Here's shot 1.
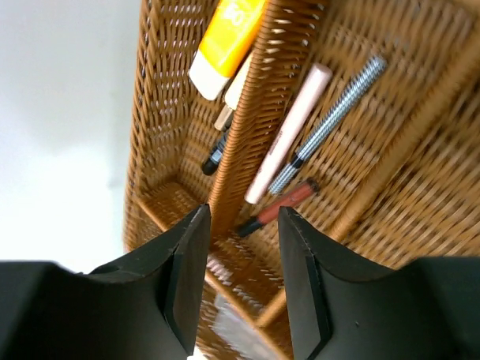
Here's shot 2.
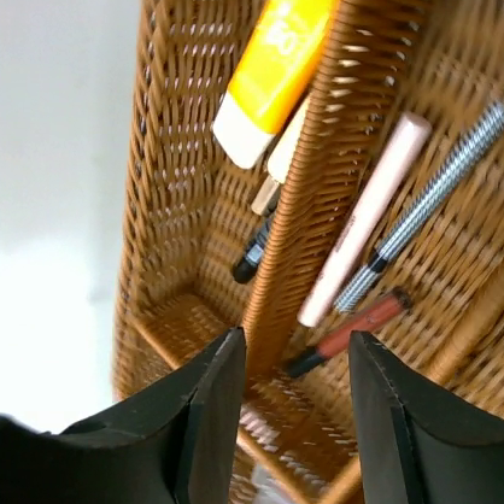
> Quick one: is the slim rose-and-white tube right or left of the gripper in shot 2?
right
